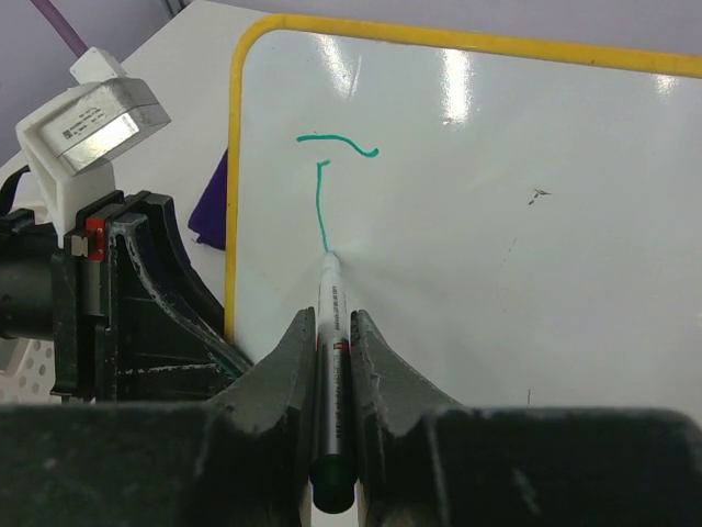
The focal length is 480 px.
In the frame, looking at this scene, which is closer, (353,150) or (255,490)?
(255,490)

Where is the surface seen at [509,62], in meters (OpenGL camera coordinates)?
(0.054, 0.068, -0.161)

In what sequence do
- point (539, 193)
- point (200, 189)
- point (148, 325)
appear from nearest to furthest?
point (539, 193) < point (148, 325) < point (200, 189)

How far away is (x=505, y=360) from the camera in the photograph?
7.71 inches

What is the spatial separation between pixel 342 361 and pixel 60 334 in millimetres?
160

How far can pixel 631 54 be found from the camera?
0.485ft

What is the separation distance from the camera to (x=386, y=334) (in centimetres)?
21.6

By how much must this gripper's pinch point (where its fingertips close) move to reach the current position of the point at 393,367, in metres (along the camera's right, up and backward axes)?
(0.014, -0.004, 0.052)

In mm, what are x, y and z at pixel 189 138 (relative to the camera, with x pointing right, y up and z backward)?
(-186, 143, -539)

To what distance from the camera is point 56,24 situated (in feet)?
0.761

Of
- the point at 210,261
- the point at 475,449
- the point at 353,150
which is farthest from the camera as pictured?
the point at 210,261

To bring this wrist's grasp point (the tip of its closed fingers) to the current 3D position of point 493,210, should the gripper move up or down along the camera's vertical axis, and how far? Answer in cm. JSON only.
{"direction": "up", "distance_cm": 3.7}

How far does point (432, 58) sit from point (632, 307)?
114mm

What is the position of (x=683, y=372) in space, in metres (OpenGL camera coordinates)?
(0.118, -0.039, -0.169)

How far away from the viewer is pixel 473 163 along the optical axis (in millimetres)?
176

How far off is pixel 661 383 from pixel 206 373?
202 millimetres

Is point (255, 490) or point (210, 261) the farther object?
point (210, 261)

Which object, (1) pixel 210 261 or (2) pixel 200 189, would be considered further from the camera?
(2) pixel 200 189

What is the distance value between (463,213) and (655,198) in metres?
0.063

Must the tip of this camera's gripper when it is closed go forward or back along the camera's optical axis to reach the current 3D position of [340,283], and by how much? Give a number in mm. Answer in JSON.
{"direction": "forward", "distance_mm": 29}

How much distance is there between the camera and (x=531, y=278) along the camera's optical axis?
18.1cm

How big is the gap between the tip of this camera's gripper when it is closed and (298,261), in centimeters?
7.8

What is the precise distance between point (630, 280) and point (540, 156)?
0.054 meters

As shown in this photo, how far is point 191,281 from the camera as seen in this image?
257 millimetres

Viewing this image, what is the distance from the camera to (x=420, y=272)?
0.199 metres

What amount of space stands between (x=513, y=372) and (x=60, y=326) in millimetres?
199

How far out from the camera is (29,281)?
0.696 feet
